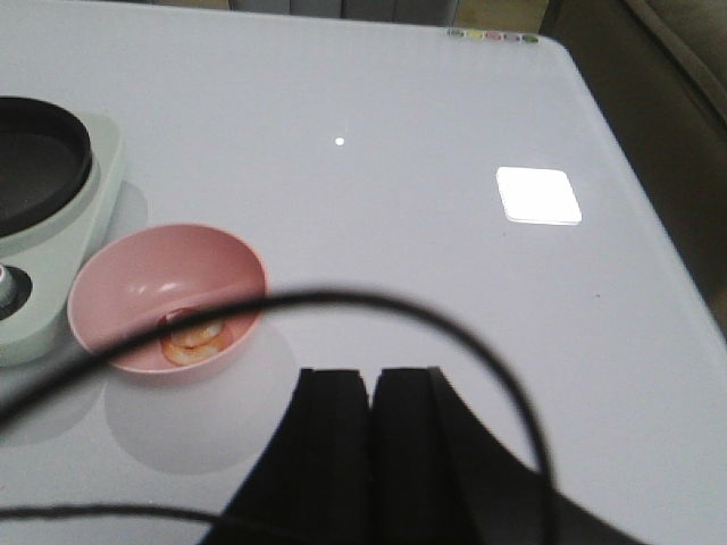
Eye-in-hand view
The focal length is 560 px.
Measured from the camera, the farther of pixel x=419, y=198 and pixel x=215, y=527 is pixel x=419, y=198.
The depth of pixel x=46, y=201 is 424 mm.
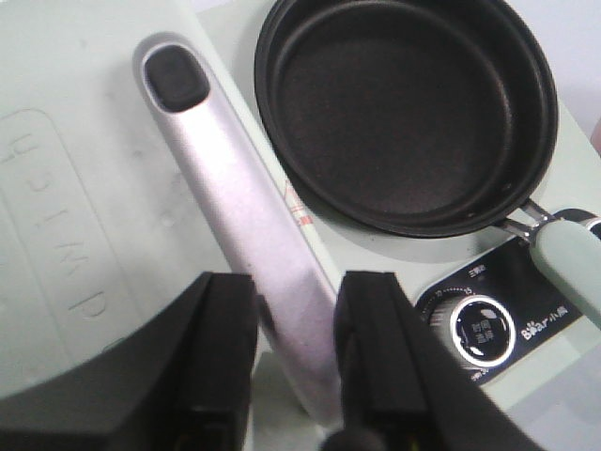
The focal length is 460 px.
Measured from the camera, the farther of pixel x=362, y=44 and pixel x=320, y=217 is pixel x=362, y=44.
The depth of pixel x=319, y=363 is 122 mm.
